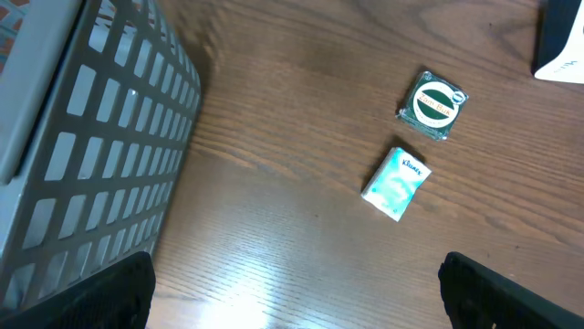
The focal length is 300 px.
- For someone facing the lens head-on, which arm, left or right, would have to reach across their body to touch the mint wipes pack?
- Right.
- Sharing only one half of the picture, left or right, which half would mostly show the mint wipes pack?
- Right.
